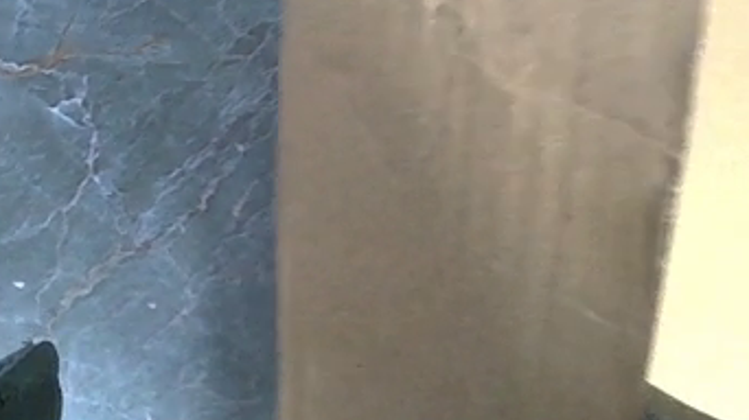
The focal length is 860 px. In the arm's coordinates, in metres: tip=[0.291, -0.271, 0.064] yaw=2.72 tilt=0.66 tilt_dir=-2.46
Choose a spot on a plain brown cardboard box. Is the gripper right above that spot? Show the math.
Plain brown cardboard box: pixel (487, 60)
Spot straight below the gripper: (295, 361)
Offset right in the picture ≈ 0.006 m
Offset up in the picture ≈ 0.054 m
Picture right, in the arm's axes = (cos(yaw), sin(yaw)) = (cos(2.72), sin(2.72)) = (-0.912, 0.409)
Picture up, in the arm's axes = (-sin(yaw), cos(yaw)) = (-0.409, -0.912)
Move = offset right × picture right + offset up × picture up = 0.006 × (-0.912, 0.409) + 0.054 × (-0.409, -0.912) = (-0.028, -0.047) m
Goal = tip + move = (0.291, -0.271) + (-0.028, -0.047) = (0.263, -0.318) m
Distance to move = √((-0.028)² + (-0.047)²) = 0.055 m
Lined up (within 0.02 m)? 0.055 ≥ 0.02, so no
